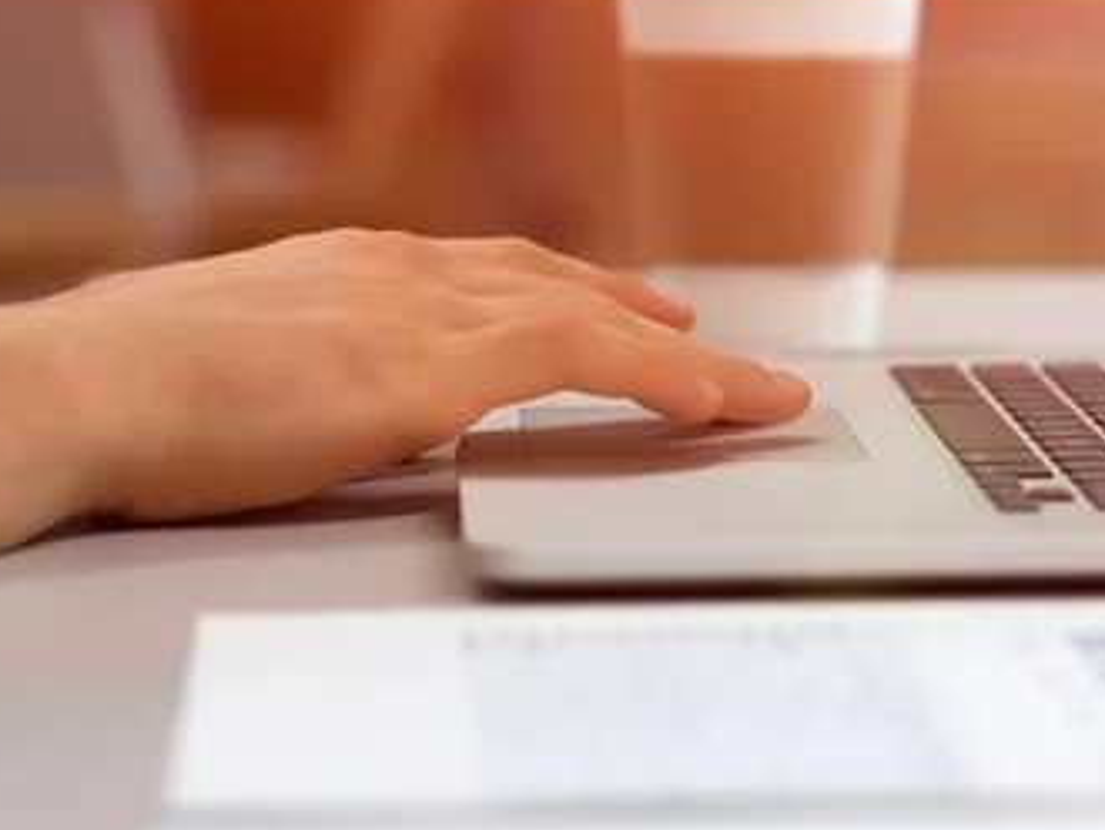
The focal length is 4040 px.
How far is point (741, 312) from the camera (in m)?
0.99
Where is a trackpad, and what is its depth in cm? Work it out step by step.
Location: (681, 443)
Opposite edges: (527, 436), (865, 450)
Size in the image = sqrt((865 - 527)**2 + (450 - 436)**2) = 338 px
Actual size ~ 6.8 cm
Distance from the camera = focal length * actual size / size in the image = 4040 * 6.8 / 338 = 81.3 cm
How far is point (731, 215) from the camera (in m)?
0.98
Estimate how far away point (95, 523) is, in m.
0.79
